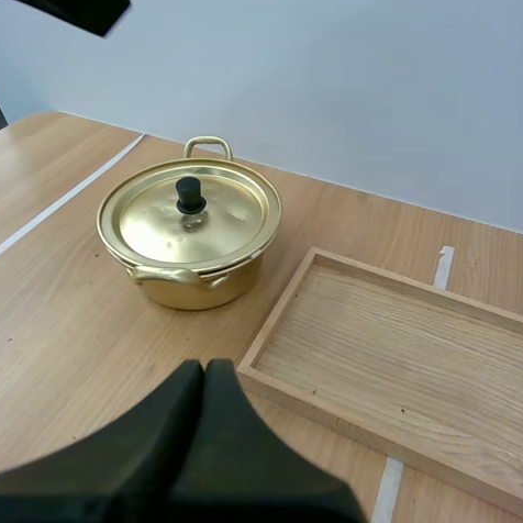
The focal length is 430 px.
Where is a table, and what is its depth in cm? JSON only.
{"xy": [32, 315], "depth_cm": 40.4}
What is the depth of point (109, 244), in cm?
36.1
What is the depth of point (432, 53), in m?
0.402
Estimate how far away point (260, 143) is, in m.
0.562
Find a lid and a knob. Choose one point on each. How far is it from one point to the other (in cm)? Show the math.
Lid: pixel (214, 222), depth ~ 38.6 cm
Knob: pixel (191, 195), depth ~ 37.9 cm
Difference in the image plane ~ 3.1 cm
Depth difference = 38.6 - 37.9 = 0.7 cm
Distance = sqrt(difference in the image plane**2 + depth difference**2) = sqrt(3.1**2 + 0.7**2) = 3.2 cm
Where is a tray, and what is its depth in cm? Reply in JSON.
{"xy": [427, 368], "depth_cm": 35.2}
